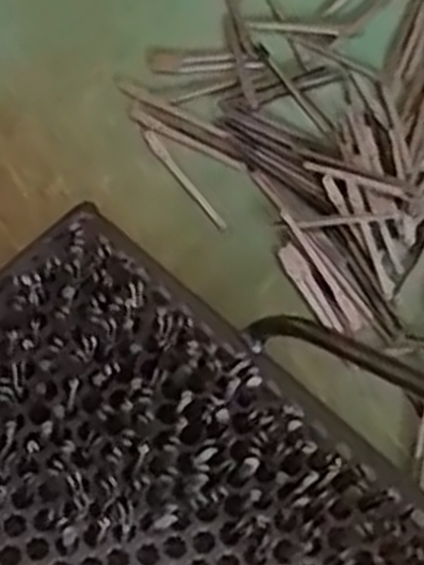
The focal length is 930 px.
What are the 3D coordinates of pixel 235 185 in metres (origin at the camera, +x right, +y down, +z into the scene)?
(0.012, -0.050, 0.482)

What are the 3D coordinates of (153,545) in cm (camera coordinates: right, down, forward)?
(-2.2, 9.5, 34.3)

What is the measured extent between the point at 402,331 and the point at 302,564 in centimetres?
14.9

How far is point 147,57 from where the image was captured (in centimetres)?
51.3

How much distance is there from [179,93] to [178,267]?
0.11 meters

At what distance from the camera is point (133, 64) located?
511 mm

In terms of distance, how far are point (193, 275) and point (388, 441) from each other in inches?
4.67

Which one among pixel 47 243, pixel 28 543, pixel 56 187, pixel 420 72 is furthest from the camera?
pixel 420 72

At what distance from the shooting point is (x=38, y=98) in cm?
49.5

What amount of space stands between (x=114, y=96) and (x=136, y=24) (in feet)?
0.17

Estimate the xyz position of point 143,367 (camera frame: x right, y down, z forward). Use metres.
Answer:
(-0.027, 0.033, 0.367)

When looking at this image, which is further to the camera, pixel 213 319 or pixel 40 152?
pixel 40 152

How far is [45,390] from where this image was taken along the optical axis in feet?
1.18

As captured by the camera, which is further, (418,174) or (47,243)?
(418,174)

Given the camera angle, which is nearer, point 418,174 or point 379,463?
point 379,463

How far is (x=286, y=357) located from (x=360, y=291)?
5.2 cm

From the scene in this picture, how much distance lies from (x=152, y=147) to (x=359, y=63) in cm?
13.0

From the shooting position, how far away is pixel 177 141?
492 millimetres

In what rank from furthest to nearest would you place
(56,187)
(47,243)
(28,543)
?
(56,187), (47,243), (28,543)

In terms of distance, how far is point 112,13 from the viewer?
20.56 inches

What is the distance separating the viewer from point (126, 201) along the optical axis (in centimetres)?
47.5

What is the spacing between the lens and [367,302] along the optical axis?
1.524ft

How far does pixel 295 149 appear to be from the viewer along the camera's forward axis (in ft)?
1.62
